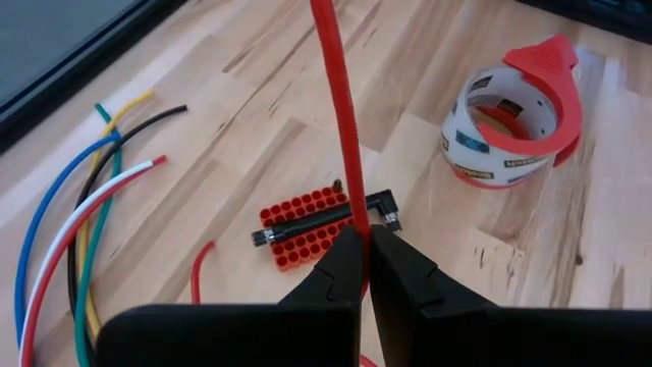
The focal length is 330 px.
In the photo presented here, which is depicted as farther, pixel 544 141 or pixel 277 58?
pixel 277 58

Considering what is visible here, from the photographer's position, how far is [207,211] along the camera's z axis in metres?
0.253

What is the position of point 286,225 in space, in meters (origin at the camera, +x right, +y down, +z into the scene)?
(-0.029, 0.027, 0.226)

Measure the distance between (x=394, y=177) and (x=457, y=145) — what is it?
0.055m

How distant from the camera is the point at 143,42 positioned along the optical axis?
334 millimetres

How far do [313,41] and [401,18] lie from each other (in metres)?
0.105

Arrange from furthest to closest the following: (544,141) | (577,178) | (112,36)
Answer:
1. (112,36)
2. (577,178)
3. (544,141)

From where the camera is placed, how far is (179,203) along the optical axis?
0.835 ft

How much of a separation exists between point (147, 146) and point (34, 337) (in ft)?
0.496

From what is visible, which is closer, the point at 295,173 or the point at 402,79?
the point at 295,173

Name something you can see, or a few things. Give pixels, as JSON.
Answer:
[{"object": "red cord", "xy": [358, 208]}]

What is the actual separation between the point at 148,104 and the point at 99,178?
0.080 m

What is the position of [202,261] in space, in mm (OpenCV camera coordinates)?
(-91, 53, 235)

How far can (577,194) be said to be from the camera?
27.0cm

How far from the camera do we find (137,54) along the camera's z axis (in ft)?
1.067

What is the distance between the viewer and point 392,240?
0.091 m

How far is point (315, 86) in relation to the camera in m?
0.314

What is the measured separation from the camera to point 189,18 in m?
0.352
